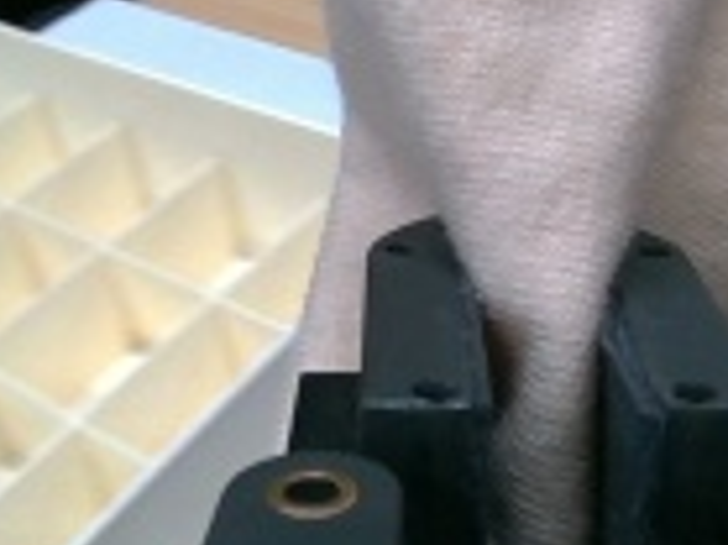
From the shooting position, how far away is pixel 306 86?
58.3 cm

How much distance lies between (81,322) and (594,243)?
1.150ft

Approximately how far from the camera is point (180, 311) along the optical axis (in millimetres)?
408

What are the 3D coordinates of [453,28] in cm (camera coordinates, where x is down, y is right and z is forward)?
(-1.9, 0.7, 8.6)

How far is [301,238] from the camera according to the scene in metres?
0.413

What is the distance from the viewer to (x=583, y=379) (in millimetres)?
90

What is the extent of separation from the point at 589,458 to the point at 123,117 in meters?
0.416

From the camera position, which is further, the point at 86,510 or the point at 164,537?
the point at 86,510

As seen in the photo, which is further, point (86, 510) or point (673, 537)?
point (86, 510)

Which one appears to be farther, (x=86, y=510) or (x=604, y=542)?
(x=86, y=510)

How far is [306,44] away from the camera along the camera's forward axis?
2.108 feet

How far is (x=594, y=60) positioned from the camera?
0.086 metres

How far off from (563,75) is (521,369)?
2.3 centimetres

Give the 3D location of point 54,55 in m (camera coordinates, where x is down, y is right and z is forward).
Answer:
(-0.093, -0.131, 0.490)

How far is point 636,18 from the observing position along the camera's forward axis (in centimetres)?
8.6

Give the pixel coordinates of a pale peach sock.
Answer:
(678, 138)

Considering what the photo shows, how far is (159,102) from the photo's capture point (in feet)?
1.505
